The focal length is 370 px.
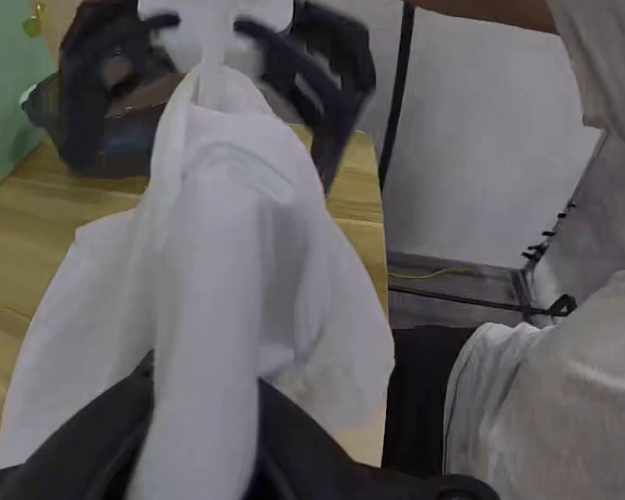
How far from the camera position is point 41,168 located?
0.594 meters

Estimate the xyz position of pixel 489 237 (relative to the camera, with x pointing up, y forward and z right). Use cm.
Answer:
(2.8, 131.4, 66.1)

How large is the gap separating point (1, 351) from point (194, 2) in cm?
46.6

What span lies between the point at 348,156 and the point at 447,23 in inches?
20.08

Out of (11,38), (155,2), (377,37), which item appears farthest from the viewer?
(377,37)

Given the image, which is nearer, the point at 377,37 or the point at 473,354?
the point at 473,354

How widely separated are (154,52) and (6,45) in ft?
2.370

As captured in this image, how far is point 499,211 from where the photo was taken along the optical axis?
4.019ft

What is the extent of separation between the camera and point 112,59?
14.9 centimetres

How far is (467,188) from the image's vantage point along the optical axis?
3.866 ft

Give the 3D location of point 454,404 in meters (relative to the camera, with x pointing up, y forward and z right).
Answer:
(-0.183, 0.417, 0.179)

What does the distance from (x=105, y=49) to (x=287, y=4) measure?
0.092 m

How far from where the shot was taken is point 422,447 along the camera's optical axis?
1.296 feet

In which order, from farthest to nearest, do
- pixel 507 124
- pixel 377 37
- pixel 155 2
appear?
pixel 507 124, pixel 377 37, pixel 155 2

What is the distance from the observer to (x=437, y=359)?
48.1 cm

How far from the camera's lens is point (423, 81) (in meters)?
0.947

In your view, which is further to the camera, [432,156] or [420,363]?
[432,156]

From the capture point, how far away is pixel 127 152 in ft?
1.781

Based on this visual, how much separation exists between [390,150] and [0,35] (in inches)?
34.46

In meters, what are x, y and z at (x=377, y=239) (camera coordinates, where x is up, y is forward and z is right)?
(0.013, 0.558, 0.098)

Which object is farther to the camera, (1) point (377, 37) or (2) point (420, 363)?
(1) point (377, 37)

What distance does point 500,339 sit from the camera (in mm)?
452

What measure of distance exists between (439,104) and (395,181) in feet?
0.950
